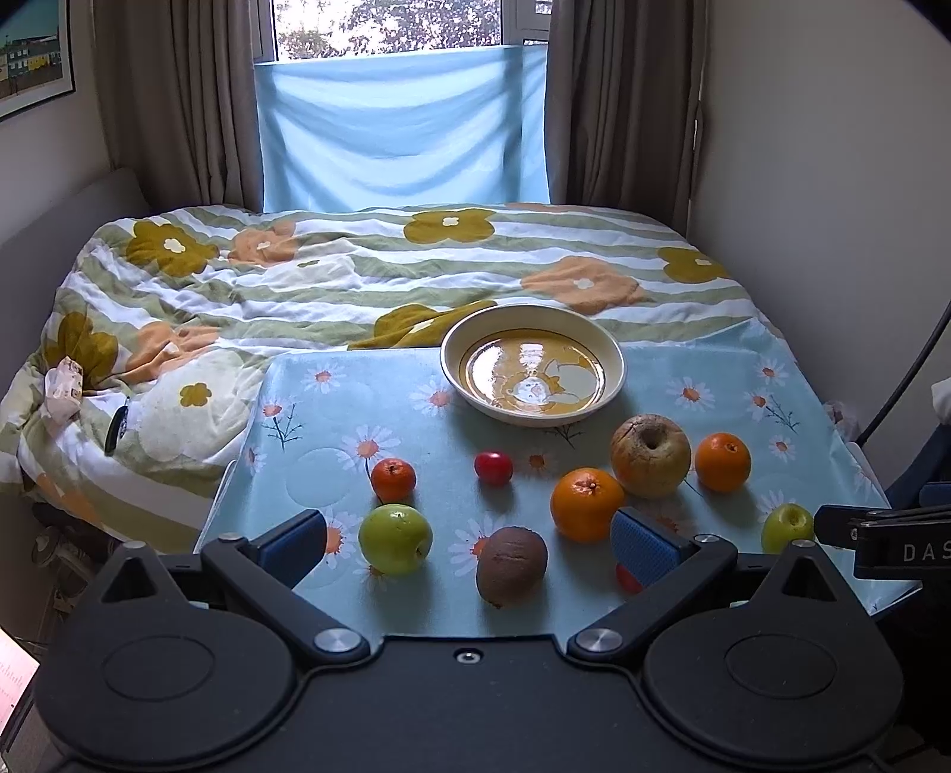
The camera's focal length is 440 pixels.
Q1. Imagine sliding the brown kiwi @ (512, 565) to where the green apple @ (396, 539) is: how far left/right, up/down and forward/back does it go, by the camera's axes? I need it in centimetres. Use signs: + is right and down and forward.
A1. (-8.2, -1.7, 0.7)

Q2. Does the brown kiwi measure wider than 6cm? Answer yes or no.
A2. No.

